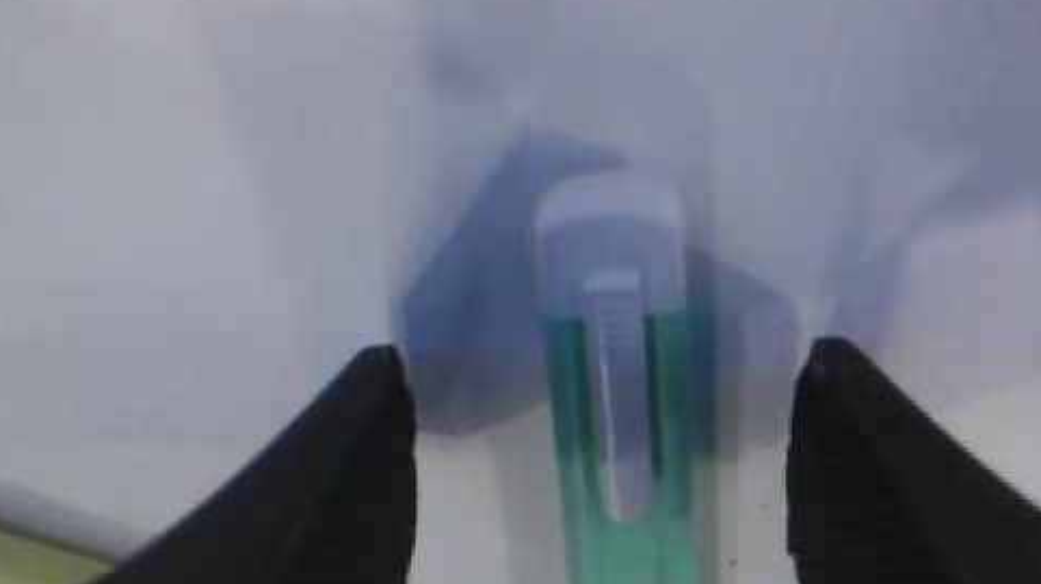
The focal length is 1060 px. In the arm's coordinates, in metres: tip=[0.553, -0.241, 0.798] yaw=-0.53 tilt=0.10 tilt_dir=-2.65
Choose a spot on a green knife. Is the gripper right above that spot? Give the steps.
Green knife: at (622, 539)
Where the gripper would land: (593, 374)
Offset right in the picture ≈ 0.004 m
Offset up in the picture ≈ -0.014 m
Picture right, in the arm's axes = (cos(yaw), sin(yaw)) = (cos(-0.53), sin(-0.53)) = (0.863, -0.506)
Picture up, in the arm's axes = (-sin(yaw), cos(yaw)) = (0.506, 0.863)
Move = offset right * picture right + offset up * picture up = 0.004 * (0.863, -0.506) + (-0.014) * (0.506, 0.863) = (-0.004, -0.014) m
New position = tip + move = (0.553, -0.241) + (-0.004, -0.014) = (0.549, -0.255) m
Distance to move = sqrt((-0.004)^2 + (-0.014)^2) = 0.015 m
Lined up (within 0.02 m)? 0.015 < 0.02, so yes
